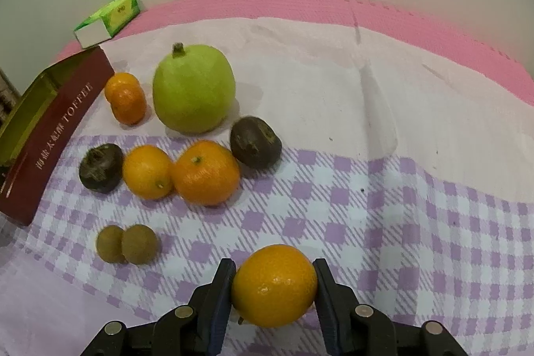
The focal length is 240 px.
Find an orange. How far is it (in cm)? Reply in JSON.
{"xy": [274, 286], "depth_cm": 8.9}
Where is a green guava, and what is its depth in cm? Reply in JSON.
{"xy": [193, 88], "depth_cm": 13.9}
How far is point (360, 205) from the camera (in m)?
0.148
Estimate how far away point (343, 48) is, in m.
0.228
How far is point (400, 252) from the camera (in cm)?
12.0
